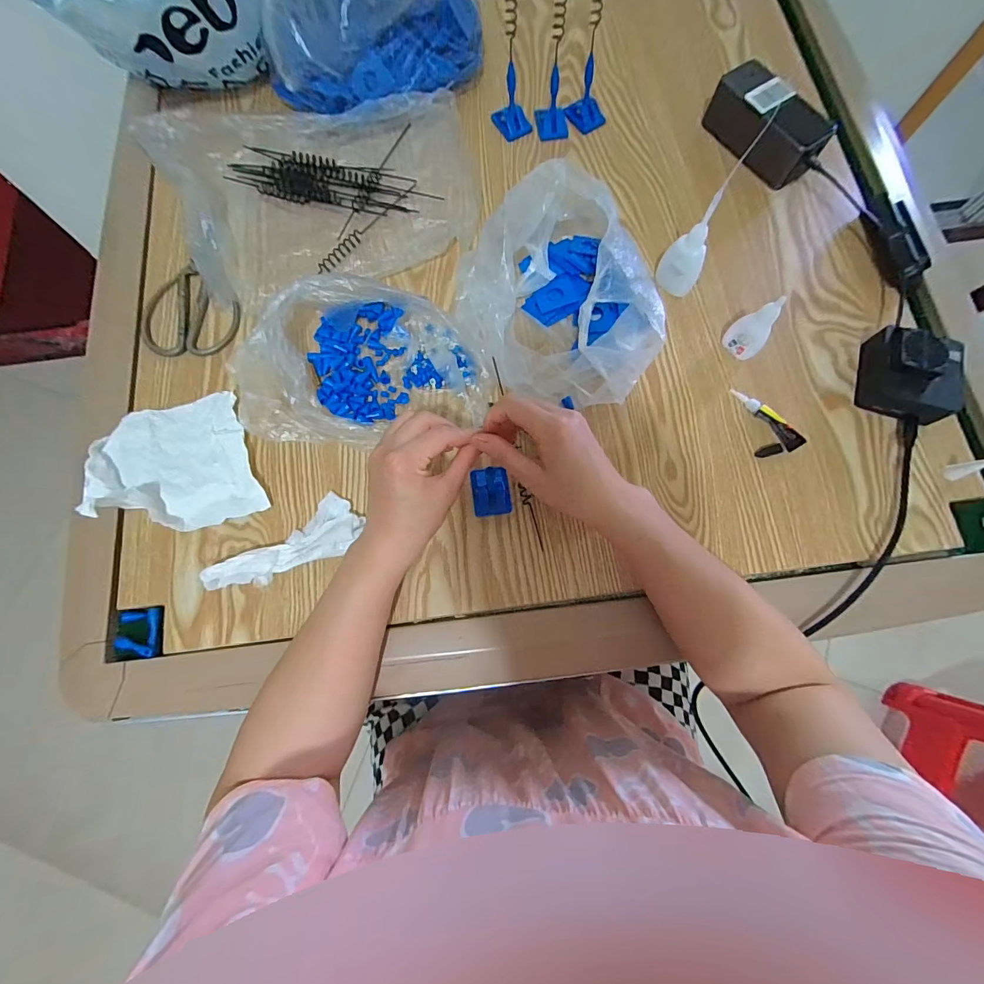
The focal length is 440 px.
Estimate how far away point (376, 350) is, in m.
0.367
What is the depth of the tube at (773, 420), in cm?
41.4
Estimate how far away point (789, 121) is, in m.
0.455
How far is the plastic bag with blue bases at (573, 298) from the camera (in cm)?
40.5
